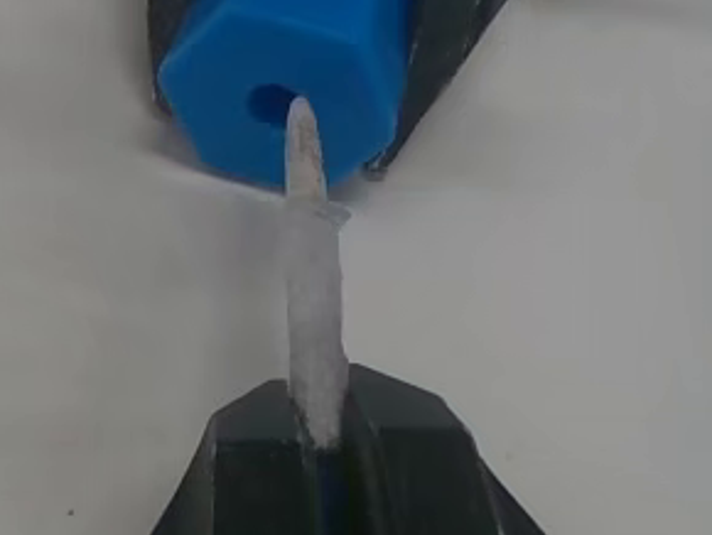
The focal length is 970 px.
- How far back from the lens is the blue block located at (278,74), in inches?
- approx. 4.9 inches
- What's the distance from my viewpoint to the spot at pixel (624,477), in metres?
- approx. 0.125 metres
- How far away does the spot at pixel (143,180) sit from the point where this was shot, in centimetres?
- approx. 13.5 centimetres
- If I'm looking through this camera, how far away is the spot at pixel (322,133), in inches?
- approx. 5.1 inches
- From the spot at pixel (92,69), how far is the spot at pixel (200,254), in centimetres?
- approx. 3.8 centimetres
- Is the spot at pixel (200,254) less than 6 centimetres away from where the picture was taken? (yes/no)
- no
